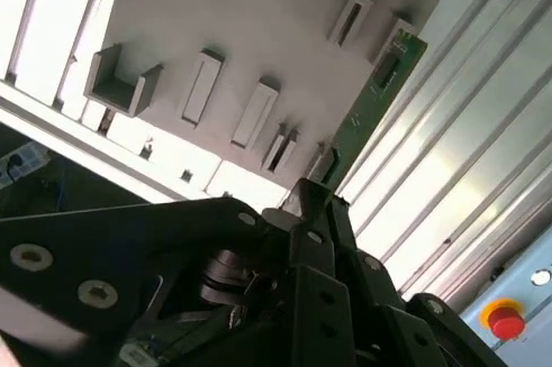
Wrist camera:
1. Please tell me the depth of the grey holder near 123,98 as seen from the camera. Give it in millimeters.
about 330 millimeters
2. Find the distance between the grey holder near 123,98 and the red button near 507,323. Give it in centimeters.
about 37.2 centimeters
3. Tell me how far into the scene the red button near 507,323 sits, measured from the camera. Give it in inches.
about 15.5 inches
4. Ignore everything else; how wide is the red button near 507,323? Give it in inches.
about 1.2 inches
